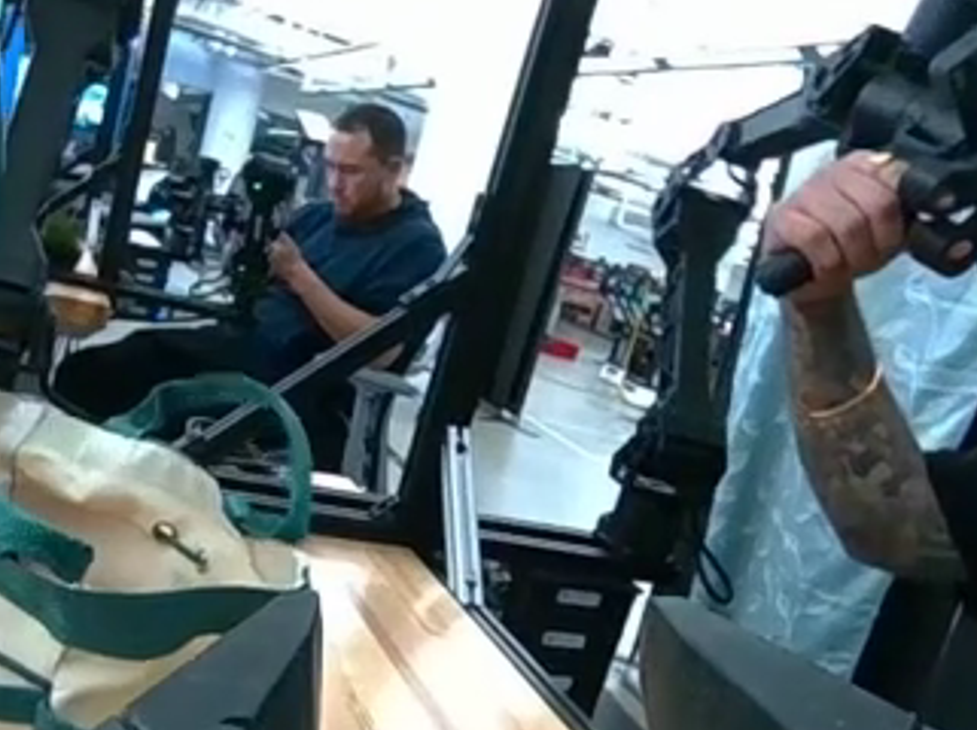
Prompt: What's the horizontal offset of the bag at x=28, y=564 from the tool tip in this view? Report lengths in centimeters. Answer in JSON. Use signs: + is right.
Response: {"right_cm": -10.4}

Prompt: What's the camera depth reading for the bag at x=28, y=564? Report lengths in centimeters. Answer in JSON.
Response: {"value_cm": 25.2}

